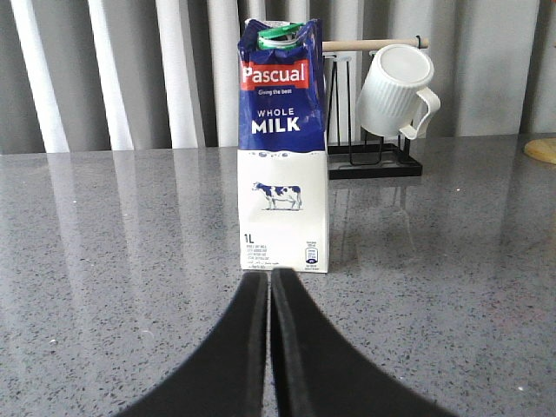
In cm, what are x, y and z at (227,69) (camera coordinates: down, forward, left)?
(-20.6, 73.6, 8.8)

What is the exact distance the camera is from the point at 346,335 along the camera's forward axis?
0.291 meters

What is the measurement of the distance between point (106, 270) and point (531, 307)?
0.343m

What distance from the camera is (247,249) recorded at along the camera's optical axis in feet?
1.167

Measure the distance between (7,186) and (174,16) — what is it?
14.30 inches

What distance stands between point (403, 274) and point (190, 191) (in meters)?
0.310

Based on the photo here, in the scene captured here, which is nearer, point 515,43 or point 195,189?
point 195,189

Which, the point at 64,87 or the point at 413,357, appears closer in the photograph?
the point at 413,357

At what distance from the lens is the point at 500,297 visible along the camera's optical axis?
32.5cm

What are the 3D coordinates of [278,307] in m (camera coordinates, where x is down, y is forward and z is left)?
(0.026, 0.092, 0.000)

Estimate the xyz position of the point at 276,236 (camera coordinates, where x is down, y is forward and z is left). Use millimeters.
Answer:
(39, 349, 1)

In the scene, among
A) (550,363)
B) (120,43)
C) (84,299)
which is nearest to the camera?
(550,363)

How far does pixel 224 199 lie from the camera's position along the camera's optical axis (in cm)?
53.5

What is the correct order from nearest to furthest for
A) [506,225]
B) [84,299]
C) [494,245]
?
[84,299], [494,245], [506,225]

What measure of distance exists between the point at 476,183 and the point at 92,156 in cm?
60.7

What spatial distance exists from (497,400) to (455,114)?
665mm

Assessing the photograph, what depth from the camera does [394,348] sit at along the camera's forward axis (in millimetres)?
278

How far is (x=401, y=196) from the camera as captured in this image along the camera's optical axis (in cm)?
52.8

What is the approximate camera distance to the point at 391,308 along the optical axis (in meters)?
0.317

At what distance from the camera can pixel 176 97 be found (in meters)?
0.754

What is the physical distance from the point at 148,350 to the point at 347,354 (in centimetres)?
24.4

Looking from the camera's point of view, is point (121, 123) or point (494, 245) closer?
point (494, 245)

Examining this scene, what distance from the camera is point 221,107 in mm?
764
